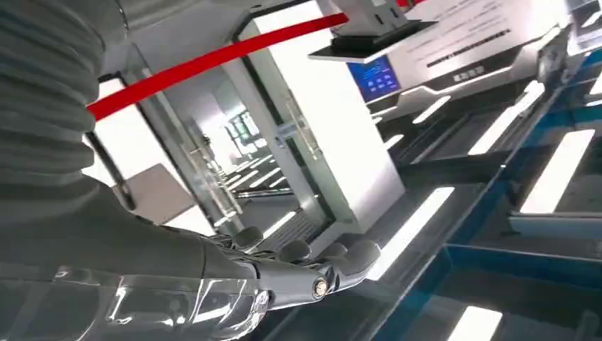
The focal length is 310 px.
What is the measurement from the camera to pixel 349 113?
3.46m

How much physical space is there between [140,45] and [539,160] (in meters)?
3.75

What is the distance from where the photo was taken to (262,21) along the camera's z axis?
308.4 cm

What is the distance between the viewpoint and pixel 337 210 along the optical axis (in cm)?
362.4

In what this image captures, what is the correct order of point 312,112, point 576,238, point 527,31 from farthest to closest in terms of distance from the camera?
1. point 527,31
2. point 312,112
3. point 576,238

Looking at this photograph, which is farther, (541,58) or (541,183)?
(541,58)

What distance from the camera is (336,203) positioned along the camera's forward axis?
140.41 inches

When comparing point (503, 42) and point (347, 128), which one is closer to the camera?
point (347, 128)

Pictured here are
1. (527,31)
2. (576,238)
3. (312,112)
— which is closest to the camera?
(576,238)

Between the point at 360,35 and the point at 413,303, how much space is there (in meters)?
1.78

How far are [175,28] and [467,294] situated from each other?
9.880 feet

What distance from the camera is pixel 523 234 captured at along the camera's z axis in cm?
229.5

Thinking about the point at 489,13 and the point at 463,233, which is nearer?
the point at 463,233

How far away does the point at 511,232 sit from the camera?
2.39 m

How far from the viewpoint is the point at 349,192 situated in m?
3.38

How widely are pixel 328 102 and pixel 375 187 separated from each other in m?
1.12

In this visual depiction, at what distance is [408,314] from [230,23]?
2.96m

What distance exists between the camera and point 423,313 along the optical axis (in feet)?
6.94

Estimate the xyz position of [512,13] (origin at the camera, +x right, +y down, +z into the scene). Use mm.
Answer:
(3405, -2524, 4928)

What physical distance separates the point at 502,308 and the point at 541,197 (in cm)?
102.6

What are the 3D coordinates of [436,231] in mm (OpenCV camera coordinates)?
(1202, 540, 2713)

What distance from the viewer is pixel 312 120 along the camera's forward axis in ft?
10.47

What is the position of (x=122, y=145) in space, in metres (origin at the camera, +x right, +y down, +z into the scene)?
(-1.526, -0.217, 2.623)
